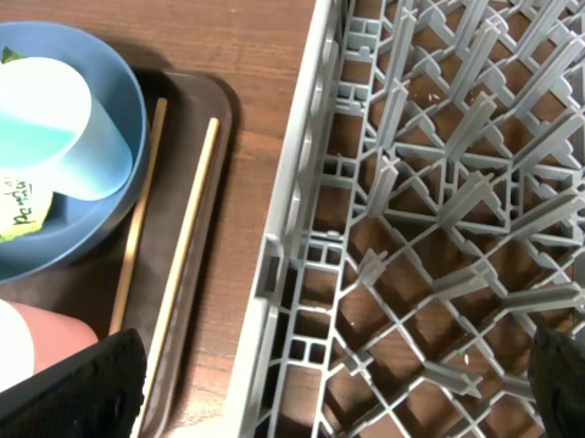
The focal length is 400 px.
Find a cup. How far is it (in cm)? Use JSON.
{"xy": [35, 129], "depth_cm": 26.4}
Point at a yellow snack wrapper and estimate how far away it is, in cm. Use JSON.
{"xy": [17, 198], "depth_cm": 29.1}
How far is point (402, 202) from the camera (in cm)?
30.2
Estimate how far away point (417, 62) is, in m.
0.339
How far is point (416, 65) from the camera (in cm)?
34.0
